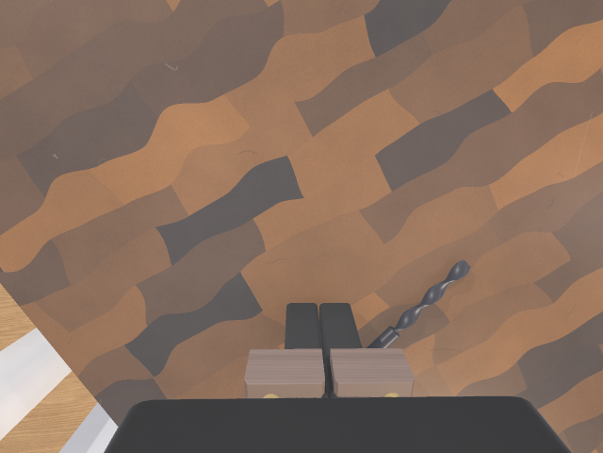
**How far is the surface at x=153, y=142 from me, looking through this camera? Roughly is fine.**
Roughly 134 millimeters.

**is the surface at x=234, y=252 further away than 300 millimeters from cam
Yes or no?**
No.

**Q: distance between the surface at x=482, y=173 and the surface at x=477, y=272? Roughly is fine.**
Roughly 46 millimeters.

**What's the range from the camera to the surface at x=370, y=199? Roughly is fine.**
Roughly 144 millimeters.

**From this vantage point, how far off is the surface at x=482, y=173? Roughly is fine.**
Roughly 146 millimeters.

**In this picture, how far from the camera is the surface at x=477, y=272? Roughly is fine.**
Roughly 154 millimeters.

**In this image, is the surface at x=220, y=164 over 300 millimeters away from the camera? Yes or no?**
No.

